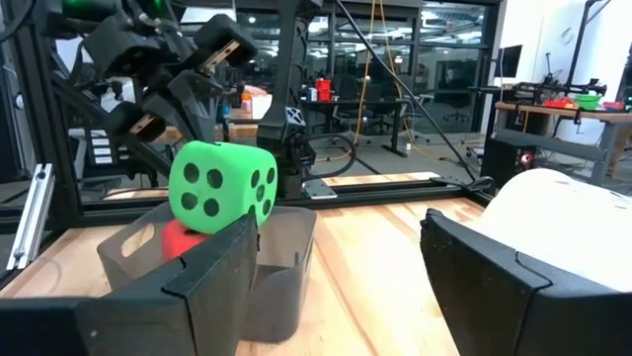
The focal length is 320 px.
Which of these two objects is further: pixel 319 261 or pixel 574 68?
pixel 574 68

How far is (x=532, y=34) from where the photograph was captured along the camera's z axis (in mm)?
3920

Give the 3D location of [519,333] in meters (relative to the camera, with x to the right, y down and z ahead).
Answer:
(0.040, 0.031, 0.062)

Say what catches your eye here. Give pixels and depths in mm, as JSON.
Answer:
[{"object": "green die", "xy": [222, 183], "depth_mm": 272}]

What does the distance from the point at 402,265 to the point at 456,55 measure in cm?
510.1

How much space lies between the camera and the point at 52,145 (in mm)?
464

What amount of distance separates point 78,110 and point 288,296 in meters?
0.425

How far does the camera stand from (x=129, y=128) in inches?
14.06

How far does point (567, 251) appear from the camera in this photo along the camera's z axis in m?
0.309

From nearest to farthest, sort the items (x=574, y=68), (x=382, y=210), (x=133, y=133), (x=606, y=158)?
1. (x=133, y=133)
2. (x=382, y=210)
3. (x=606, y=158)
4. (x=574, y=68)

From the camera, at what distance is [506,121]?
3.477m

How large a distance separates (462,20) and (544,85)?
200.8 cm

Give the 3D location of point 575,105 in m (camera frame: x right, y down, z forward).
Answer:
(2.169, -0.571, 2.640)

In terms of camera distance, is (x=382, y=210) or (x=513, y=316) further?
(x=382, y=210)

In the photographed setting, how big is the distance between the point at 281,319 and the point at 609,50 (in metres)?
4.151

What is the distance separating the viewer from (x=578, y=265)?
29.5 cm

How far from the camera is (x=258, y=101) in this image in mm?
1826

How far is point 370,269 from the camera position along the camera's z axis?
1.337 feet
